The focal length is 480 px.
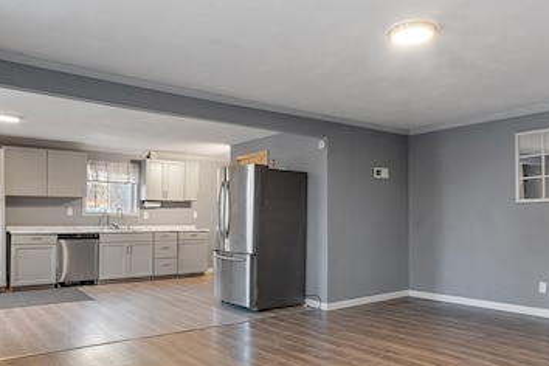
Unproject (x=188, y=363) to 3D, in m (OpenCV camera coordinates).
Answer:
(-0.64, 1.37, 3.53)

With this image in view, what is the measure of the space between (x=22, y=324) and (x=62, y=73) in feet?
8.70

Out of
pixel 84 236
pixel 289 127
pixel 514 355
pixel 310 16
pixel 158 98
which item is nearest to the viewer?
pixel 310 16

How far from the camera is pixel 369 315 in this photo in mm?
5225

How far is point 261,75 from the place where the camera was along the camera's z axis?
4.07 meters

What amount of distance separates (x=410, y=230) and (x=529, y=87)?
2.65 meters

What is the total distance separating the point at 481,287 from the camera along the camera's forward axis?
5.60 meters

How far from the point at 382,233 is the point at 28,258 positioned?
5.21m

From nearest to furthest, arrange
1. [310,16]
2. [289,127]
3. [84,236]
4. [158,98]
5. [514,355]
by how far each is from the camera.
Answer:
[310,16] < [514,355] < [158,98] < [289,127] < [84,236]

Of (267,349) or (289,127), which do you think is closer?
(267,349)

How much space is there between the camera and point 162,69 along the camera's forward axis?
13.0 feet

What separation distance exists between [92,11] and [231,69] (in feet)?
4.03

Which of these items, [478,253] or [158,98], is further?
[478,253]

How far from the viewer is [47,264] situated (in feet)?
24.2

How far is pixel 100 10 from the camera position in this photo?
292cm

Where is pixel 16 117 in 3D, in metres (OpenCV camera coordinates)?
(-3.13, -0.78, 6.04)

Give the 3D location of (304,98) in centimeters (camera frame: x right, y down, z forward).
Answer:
(31, -83, 483)

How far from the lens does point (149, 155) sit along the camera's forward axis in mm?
8863

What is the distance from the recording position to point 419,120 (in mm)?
5813

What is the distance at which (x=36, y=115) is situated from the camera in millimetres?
5931

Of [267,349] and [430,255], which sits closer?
[267,349]

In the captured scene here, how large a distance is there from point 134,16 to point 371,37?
1507mm

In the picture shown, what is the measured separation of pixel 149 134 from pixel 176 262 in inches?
104
